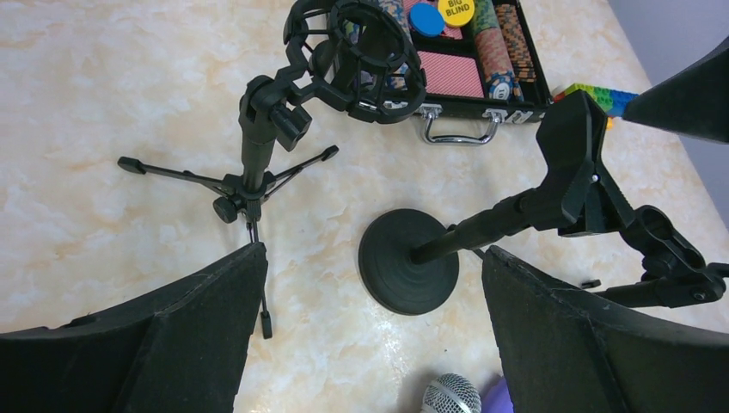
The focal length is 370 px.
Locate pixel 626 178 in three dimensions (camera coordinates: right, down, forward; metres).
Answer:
(0.389, -0.043, 0.560)

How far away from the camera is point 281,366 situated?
12.59 inches

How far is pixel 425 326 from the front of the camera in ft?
1.23

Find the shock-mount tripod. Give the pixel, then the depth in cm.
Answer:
(258, 143), 20.6 cm

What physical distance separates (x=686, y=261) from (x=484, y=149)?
0.859 ft

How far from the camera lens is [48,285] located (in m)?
0.28

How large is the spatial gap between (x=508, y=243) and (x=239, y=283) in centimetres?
38.5

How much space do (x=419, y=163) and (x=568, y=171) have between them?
0.820 ft

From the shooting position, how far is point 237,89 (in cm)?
38.8

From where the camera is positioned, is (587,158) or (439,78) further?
(439,78)

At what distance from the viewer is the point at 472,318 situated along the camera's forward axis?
396 millimetres

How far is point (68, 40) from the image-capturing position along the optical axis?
1.130 feet

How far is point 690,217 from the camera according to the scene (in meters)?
0.58

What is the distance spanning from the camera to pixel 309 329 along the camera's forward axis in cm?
33.7

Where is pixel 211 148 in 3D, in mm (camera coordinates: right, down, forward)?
(-155, -56, 358)

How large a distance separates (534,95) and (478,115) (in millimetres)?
108

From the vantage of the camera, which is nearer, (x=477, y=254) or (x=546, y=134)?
(x=546, y=134)

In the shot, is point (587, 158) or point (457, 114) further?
point (457, 114)
